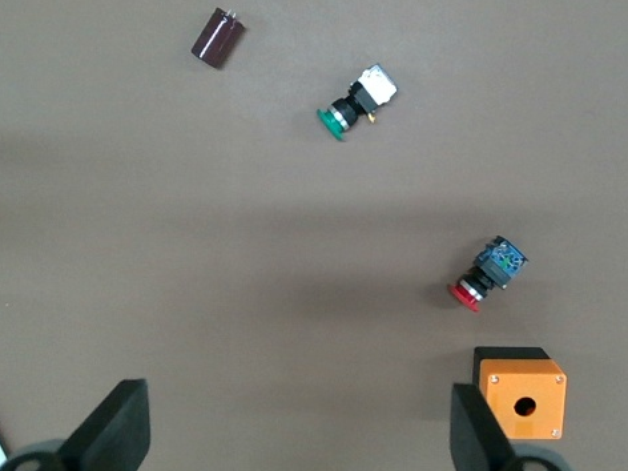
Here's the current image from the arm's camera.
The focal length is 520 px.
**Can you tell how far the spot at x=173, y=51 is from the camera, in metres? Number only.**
0.523

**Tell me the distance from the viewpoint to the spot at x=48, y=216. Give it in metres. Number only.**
0.573

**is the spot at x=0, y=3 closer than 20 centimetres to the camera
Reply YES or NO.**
NO

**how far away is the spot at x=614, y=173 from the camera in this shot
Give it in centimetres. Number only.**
51.4

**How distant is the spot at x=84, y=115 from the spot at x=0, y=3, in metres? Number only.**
0.138

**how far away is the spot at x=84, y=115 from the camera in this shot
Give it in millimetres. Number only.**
545

